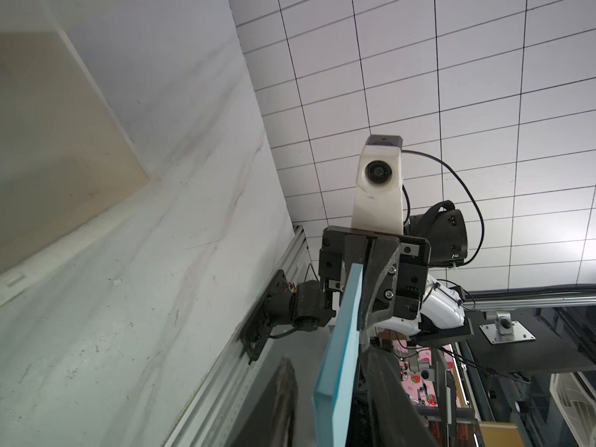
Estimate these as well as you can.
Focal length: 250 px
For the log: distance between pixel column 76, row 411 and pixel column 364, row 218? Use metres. 0.307 metres
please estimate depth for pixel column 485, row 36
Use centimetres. 48.6 centimetres
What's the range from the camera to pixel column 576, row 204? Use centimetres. 54.6 centimetres
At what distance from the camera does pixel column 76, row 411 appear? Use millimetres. 252 millimetres
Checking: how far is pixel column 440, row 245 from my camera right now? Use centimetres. 27.3 centimetres
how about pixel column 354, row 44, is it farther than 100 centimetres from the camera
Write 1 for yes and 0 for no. 0
